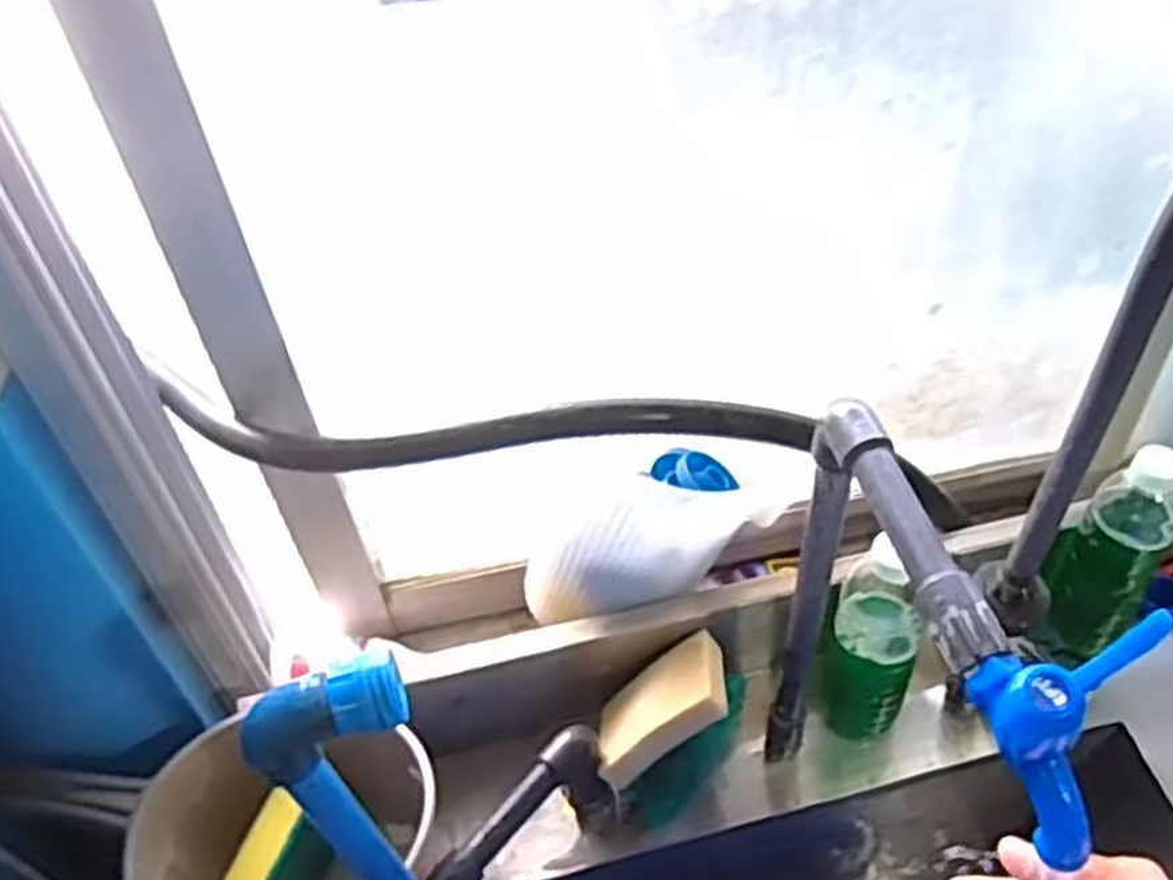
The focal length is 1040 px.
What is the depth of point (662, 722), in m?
0.709
